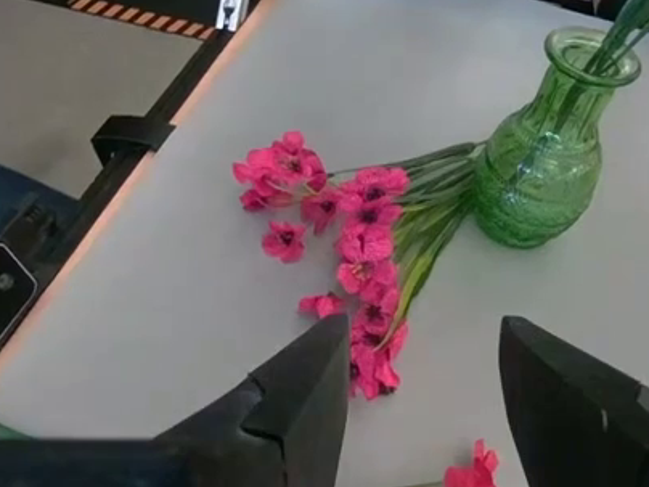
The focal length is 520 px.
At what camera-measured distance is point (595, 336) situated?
301 mm

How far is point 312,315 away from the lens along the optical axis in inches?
12.08

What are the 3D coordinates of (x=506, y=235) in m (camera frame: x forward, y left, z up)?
(0.328, -0.119, 0.005)

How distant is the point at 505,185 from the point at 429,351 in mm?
109

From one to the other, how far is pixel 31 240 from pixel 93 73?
162.8 centimetres

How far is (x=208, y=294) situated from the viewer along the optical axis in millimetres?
315

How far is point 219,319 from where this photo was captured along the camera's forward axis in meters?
0.306

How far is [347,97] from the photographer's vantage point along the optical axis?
0.427 meters

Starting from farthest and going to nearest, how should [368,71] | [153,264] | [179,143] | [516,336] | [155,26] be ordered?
[155,26] > [368,71] > [179,143] > [153,264] > [516,336]

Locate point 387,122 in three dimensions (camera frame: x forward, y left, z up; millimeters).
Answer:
(410, -51, 96)

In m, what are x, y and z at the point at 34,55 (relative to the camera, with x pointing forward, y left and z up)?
(1.780, 0.933, 0.609)

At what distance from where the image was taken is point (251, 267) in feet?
1.073

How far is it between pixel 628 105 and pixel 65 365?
471 millimetres

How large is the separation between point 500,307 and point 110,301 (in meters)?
0.231

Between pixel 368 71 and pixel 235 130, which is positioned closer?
pixel 235 130

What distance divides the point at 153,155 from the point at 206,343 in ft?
0.510

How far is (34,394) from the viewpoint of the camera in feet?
0.913

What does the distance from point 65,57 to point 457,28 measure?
166.1 centimetres

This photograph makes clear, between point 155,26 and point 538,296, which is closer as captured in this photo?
point 538,296

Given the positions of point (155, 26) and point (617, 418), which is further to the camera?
point (155, 26)

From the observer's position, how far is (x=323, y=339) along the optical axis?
0.293 ft

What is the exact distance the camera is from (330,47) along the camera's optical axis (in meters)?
0.467

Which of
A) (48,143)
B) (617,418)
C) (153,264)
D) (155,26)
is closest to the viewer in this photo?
(617,418)
